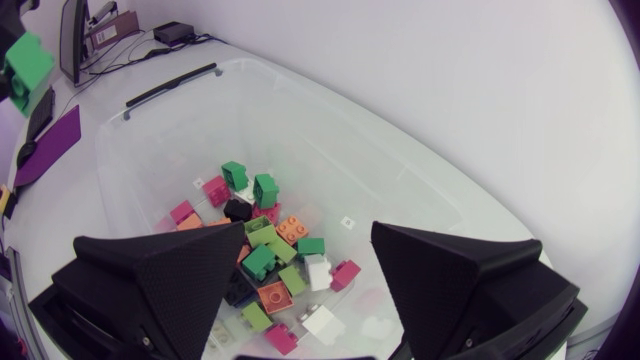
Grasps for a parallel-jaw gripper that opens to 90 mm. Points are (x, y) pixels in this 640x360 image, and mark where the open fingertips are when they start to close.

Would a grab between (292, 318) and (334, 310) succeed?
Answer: Yes

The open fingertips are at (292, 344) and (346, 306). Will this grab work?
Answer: Yes

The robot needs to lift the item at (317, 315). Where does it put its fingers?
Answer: [[304, 339], [327, 301]]

